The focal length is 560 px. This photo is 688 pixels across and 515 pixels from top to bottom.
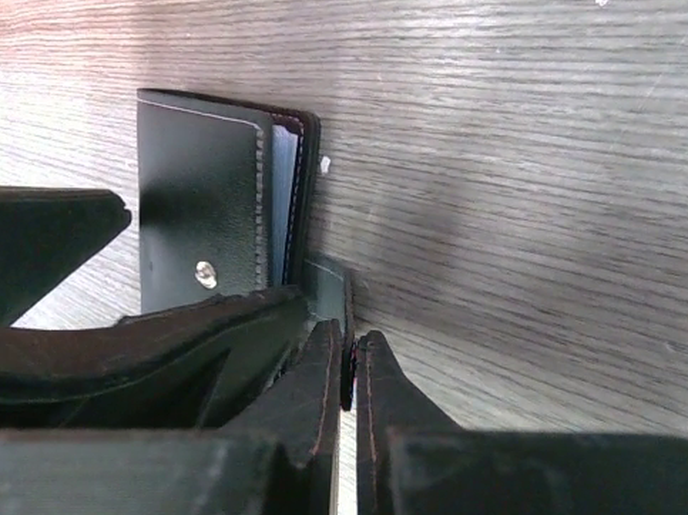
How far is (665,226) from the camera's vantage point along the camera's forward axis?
0.349 ft

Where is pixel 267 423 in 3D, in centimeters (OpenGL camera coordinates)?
(-1.1, -2.5, -8.3)

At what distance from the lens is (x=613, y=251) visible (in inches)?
4.47

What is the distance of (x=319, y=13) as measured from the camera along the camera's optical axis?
0.157 metres

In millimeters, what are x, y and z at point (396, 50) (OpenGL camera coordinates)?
(13, 52, -142)

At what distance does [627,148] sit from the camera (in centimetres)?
10.9

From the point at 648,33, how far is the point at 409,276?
0.077 metres

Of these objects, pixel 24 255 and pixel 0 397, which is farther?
pixel 24 255

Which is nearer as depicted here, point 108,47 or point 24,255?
point 24,255

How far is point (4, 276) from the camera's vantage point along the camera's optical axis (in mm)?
177

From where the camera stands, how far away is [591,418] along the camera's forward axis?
122mm

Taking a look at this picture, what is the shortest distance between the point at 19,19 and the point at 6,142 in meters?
0.071

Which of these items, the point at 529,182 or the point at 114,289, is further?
the point at 114,289

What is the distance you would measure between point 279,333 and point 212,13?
110 millimetres

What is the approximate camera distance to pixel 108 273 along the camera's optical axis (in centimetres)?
26.3

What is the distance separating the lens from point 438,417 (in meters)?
0.086

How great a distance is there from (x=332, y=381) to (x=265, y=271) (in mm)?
65

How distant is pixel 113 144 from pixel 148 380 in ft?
0.543

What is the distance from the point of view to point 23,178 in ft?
1.027

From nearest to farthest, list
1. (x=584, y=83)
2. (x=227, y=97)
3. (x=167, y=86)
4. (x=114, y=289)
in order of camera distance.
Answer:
(x=584, y=83) → (x=227, y=97) → (x=167, y=86) → (x=114, y=289)

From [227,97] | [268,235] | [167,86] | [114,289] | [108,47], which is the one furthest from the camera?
[114,289]

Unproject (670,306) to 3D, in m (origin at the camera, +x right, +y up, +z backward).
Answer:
(0.065, -0.010, -0.108)

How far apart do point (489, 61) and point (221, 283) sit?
0.332 ft
